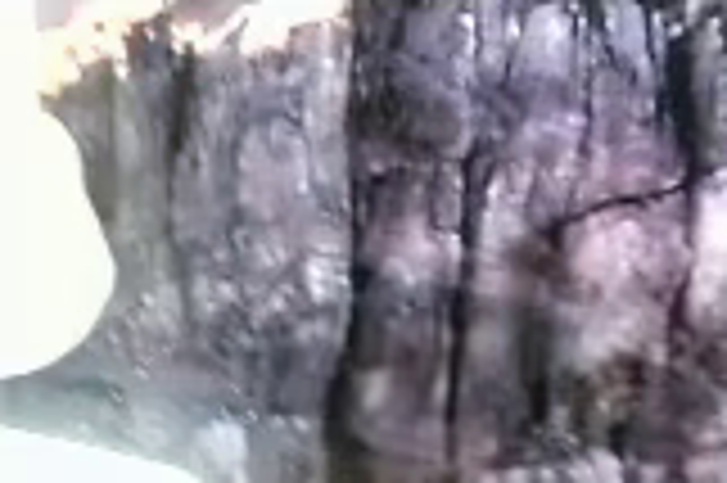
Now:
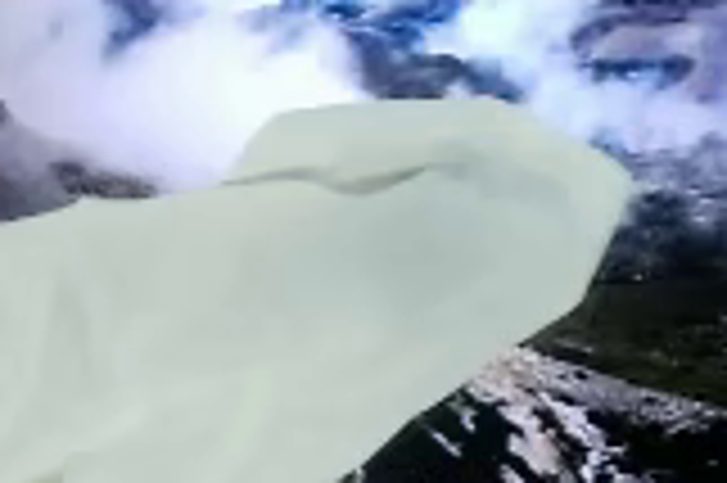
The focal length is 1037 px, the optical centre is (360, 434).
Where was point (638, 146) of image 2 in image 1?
out of view
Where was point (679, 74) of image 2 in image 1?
out of view
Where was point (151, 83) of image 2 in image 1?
out of view
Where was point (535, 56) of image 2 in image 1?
out of view
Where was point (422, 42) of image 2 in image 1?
out of view
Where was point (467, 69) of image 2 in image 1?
out of view
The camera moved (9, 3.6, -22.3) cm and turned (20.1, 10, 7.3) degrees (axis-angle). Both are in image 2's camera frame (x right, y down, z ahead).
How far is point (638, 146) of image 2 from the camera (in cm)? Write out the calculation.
Match in image 1: out of view, so can't triangulate
Depth by eye ≈ 43.6 cm
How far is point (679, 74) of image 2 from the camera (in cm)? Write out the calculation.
Match in image 1: out of view, so can't triangulate
Depth by eye ≈ 43.1 cm
